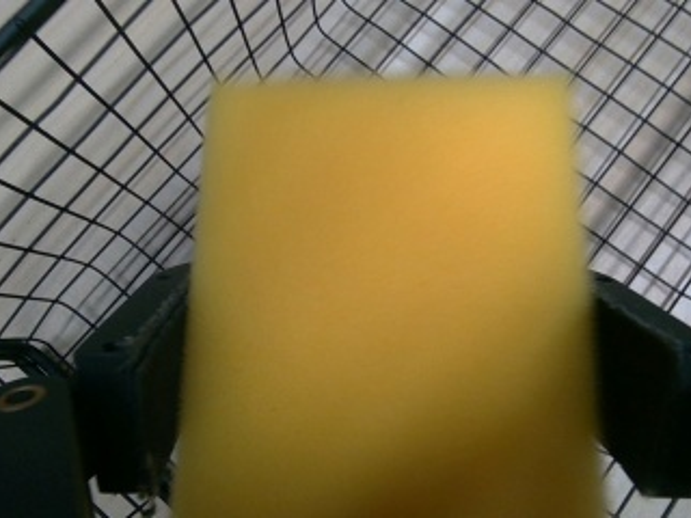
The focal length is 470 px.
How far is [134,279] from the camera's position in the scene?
14.3 cm

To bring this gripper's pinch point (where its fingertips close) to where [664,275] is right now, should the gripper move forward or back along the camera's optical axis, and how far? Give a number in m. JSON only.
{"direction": "forward", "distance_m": 0.029}

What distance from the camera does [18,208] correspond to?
101mm

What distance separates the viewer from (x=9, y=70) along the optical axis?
0.513ft

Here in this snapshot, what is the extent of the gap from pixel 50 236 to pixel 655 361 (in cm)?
16.1

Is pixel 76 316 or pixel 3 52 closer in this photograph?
pixel 3 52

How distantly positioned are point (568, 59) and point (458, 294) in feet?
0.389

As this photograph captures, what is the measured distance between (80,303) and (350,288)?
107 millimetres

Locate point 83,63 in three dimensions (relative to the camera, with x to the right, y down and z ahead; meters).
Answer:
(-0.089, -0.066, 0.156)

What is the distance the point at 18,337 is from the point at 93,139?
0.066 metres

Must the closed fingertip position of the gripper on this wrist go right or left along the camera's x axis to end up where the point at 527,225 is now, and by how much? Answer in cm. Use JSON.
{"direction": "right", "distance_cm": 2.3}

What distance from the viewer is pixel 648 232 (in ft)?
0.474

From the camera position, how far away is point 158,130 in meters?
0.151

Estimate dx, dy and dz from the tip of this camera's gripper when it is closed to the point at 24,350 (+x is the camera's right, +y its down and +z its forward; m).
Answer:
(-0.101, 0.020, 0.021)

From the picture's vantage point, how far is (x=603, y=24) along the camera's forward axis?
0.155 metres

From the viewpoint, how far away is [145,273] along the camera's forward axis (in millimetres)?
144

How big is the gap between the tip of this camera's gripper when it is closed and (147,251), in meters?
0.076

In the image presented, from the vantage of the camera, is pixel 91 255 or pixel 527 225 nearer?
pixel 527 225

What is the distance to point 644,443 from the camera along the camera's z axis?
69 millimetres

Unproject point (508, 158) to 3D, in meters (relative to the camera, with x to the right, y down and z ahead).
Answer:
(0.027, -0.017, 0.079)

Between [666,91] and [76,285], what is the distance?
19.7 cm

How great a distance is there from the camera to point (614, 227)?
144mm

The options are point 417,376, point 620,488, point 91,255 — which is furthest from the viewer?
point 91,255

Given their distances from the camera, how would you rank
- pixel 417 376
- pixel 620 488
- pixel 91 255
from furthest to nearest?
1. pixel 91 255
2. pixel 620 488
3. pixel 417 376

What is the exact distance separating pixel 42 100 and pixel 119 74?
0.091 feet

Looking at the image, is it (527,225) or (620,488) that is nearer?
(527,225)

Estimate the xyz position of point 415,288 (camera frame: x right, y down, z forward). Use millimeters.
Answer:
(11, 5, 75)
